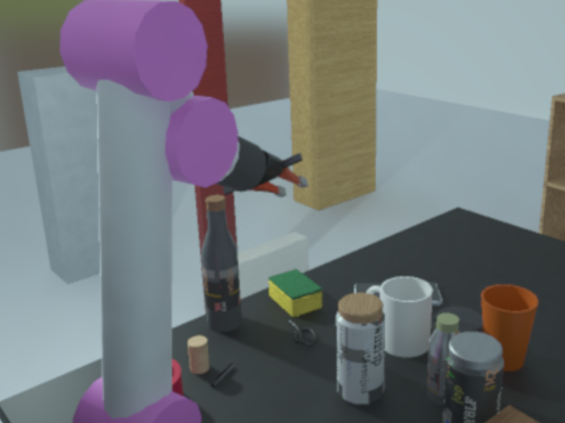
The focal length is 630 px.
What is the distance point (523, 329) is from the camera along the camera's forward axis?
91.3 centimetres

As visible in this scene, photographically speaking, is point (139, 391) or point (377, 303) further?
point (377, 303)

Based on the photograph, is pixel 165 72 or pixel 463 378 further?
pixel 463 378

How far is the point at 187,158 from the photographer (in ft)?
2.088

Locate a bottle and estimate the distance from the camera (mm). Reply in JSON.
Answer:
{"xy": [220, 270], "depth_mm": 1056}

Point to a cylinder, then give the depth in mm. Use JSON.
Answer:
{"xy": [199, 354], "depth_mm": 982}

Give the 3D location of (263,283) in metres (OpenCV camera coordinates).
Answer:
(-0.071, 0.280, 2.486)

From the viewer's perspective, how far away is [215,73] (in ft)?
7.297

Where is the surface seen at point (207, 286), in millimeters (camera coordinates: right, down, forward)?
(-123, 124, 1077)

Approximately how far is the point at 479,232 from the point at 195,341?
74.3 centimetres

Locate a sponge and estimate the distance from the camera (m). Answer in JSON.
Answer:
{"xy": [295, 293], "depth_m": 1.127}

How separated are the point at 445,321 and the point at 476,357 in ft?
0.376

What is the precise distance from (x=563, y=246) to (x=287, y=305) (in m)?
0.639

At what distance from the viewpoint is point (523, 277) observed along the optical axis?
1.216 metres

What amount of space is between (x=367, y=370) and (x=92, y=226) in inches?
87.38

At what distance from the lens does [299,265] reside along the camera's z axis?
2.583 meters

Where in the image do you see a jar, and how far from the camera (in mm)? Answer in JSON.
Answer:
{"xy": [471, 389], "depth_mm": 754}

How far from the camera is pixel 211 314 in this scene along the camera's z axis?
1.093 metres

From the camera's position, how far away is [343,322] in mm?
865

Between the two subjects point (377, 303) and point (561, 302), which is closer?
point (377, 303)

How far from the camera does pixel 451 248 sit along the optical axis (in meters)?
1.355
